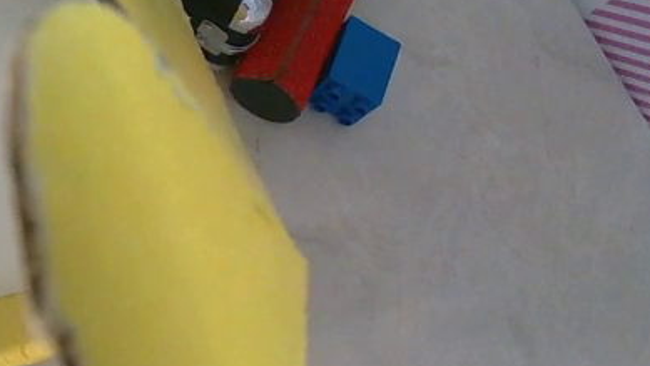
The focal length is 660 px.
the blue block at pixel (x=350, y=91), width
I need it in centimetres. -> 3.3 centimetres
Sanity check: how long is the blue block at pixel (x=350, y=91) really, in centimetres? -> 5.0 centimetres
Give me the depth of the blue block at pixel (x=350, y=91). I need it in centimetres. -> 33.1 centimetres
